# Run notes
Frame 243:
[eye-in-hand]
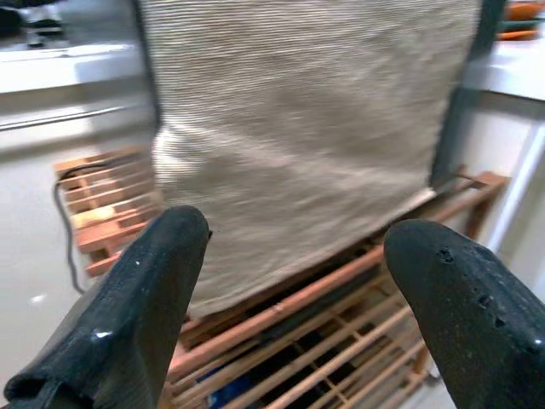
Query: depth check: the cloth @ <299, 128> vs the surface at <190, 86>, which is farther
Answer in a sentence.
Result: As for the cloth @ <299, 128> and the surface at <190, 86>, the farther away is the cloth @ <299, 128>.
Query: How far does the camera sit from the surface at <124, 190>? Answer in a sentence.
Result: Seen from the camera, the surface at <124, 190> lies at a depth of 49.7 centimetres.
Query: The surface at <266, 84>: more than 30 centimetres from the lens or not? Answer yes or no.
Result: No
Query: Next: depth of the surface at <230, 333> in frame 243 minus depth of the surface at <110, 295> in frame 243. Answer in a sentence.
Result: The surface at <230, 333> in frame 243 sits deeper in the scene than the surface at <110, 295> in frame 243, by 24.4 centimetres.
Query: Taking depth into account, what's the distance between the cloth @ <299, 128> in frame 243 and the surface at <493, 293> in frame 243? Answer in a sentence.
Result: Measured in 3D, the distance from the cloth @ <299, 128> in frame 243 to the surface at <493, 293> in frame 243 is 20.8 centimetres.
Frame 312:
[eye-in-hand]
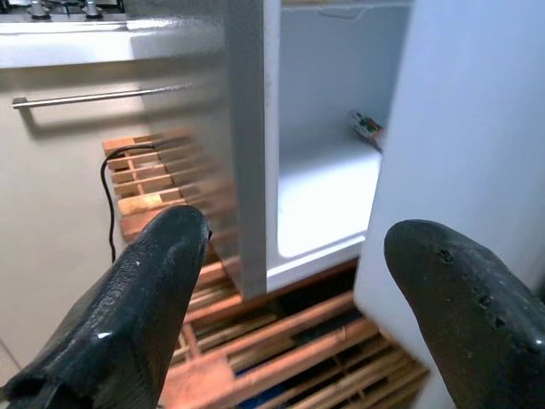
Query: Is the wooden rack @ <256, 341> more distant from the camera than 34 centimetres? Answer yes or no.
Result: No
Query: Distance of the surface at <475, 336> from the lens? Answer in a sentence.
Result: In camera coordinates, the surface at <475, 336> has a depth of 6.6 centimetres.
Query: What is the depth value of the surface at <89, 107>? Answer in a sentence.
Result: The z-distance from the camera to the surface at <89, 107> is 53.4 centimetres.
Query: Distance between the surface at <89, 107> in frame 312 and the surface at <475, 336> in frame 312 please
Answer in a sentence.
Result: The distance of the surface at <89, 107> in frame 312 from the surface at <475, 336> in frame 312 is about 59.4 centimetres.
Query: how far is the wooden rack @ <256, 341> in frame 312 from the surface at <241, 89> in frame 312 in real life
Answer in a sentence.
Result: A string stretched from the surface at <241, 89> in frame 312 to the wooden rack @ <256, 341> in frame 312 would measure 18.9 centimetres.
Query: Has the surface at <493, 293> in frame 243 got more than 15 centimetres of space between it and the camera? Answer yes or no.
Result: No
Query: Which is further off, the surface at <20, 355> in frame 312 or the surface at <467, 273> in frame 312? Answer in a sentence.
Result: Of the surface at <20, 355> in frame 312 and the surface at <467, 273> in frame 312, the more remote from the camera is the surface at <20, 355> in frame 312.
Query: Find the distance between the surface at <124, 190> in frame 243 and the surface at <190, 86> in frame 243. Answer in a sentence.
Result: Between the surface at <124, 190> in frame 243 and the surface at <190, 86> in frame 243, the distance is 33.7 centimetres.
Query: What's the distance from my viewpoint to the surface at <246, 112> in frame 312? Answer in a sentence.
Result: Seen from the camera, the surface at <246, 112> in frame 312 lies at a depth of 21.7 centimetres.
